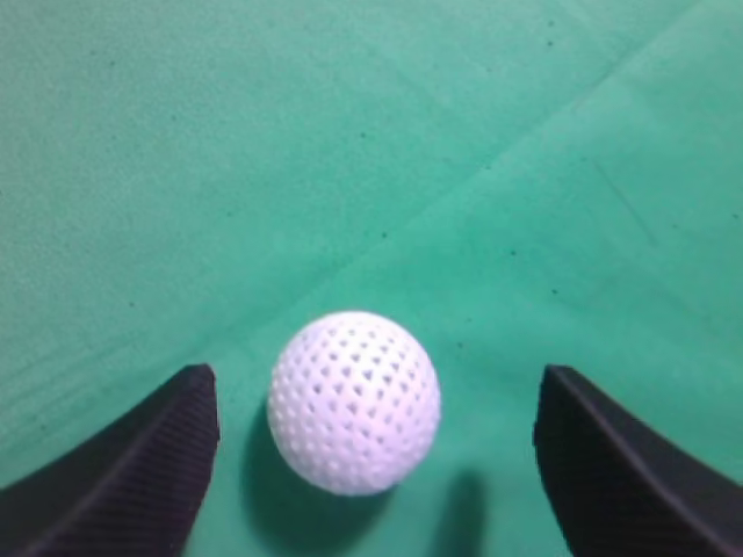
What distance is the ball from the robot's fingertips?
6mm
